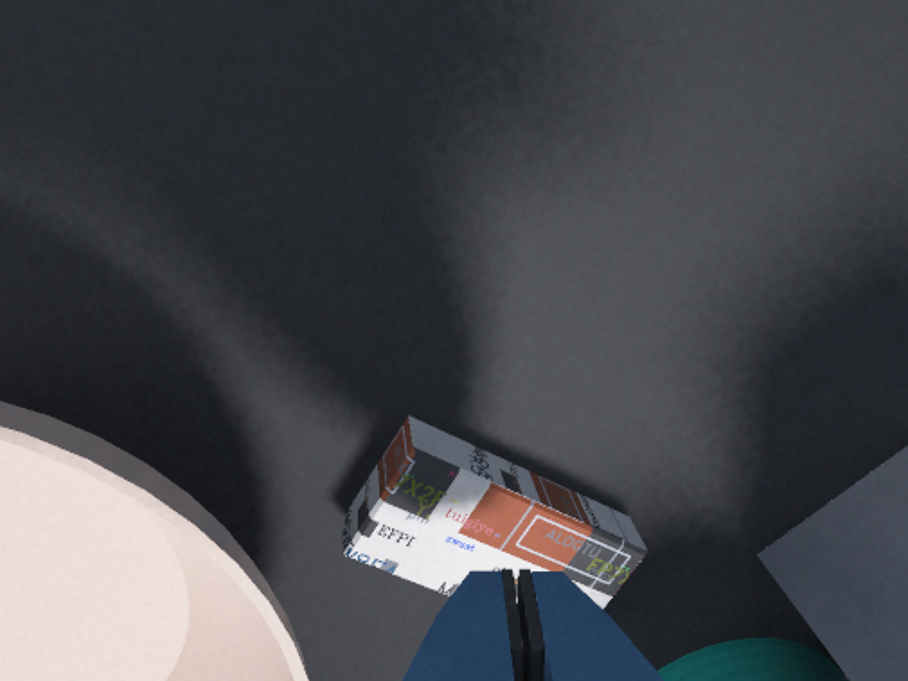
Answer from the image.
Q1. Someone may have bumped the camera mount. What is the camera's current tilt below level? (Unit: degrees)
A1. 64

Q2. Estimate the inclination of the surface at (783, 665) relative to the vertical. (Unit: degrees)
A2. 0

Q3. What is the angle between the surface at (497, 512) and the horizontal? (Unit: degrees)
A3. 0

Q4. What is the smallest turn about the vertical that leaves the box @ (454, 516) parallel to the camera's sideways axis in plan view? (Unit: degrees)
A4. 31

